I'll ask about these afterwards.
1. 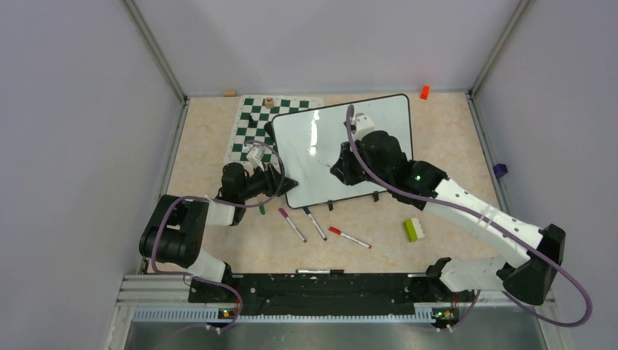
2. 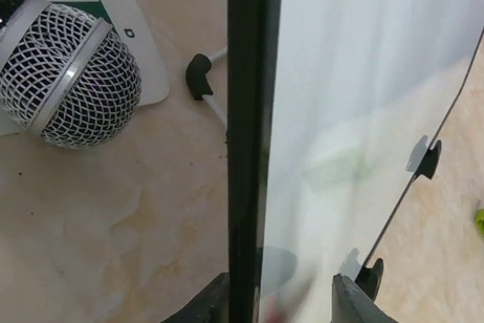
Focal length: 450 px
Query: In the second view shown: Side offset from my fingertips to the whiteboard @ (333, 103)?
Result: 12 mm to the right
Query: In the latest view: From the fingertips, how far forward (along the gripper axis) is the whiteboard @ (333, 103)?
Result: 12 mm
